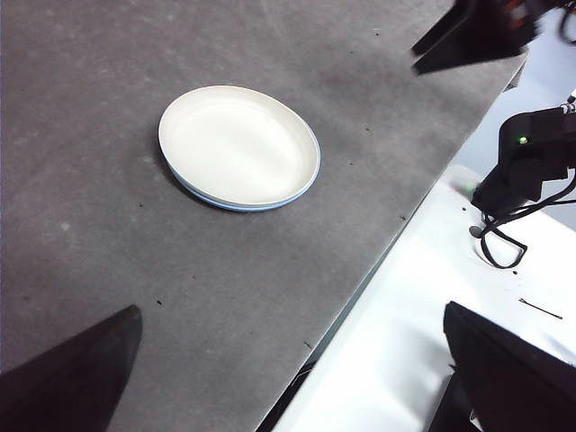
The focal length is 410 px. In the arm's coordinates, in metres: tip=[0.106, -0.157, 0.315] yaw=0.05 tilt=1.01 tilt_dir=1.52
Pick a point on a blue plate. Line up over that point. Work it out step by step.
Blue plate: at (236, 203)
Where the gripper would land: below the picture
Gap right in the picture: about -0.029 m
Gap up in the picture: about 0.251 m
Picture right, in the arm's axes = (cos(yaw), sin(yaw)) = (cos(0.05), sin(0.05)) = (0.999, 0.050)
Picture up, in the arm's axes = (-sin(yaw), cos(yaw)) = (-0.050, 0.999)
Move = gap right * picture right + gap up * picture up = -0.029 * (0.999, 0.050) + 0.251 * (-0.050, 0.999) = (-0.042, 0.249) m
New position = tip + move = (0.106, -0.157) + (-0.042, 0.249) = (0.064, 0.092) m
Distance to move = sqrt((-0.042)^2 + 0.249^2) = 0.253 m
Lined up before the move (within 0.02 m)? 0.253 >= 0.02, so no
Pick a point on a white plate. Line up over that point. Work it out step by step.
White plate: at (238, 145)
Where the gripper would land: below the picture
Gap right in the picture: about -0.033 m
Gap up in the picture: about 0.355 m
Picture right, in the arm's axes = (cos(yaw), sin(yaw)) = (cos(0.05), sin(0.05)) = (0.999, 0.050)
Picture up, in the arm's axes = (-sin(yaw), cos(yaw)) = (-0.050, 0.999)
Move = gap right * picture right + gap up * picture up = -0.033 * (0.999, 0.050) + 0.355 * (-0.050, 0.999) = (-0.051, 0.353) m
New position = tip + move = (0.106, -0.157) + (-0.051, 0.353) = (0.055, 0.196) m
Distance to move = sqrt((-0.051)^2 + 0.353^2) = 0.357 m
Lined up before the move (within 0.02 m)? 0.357 >= 0.02, so no
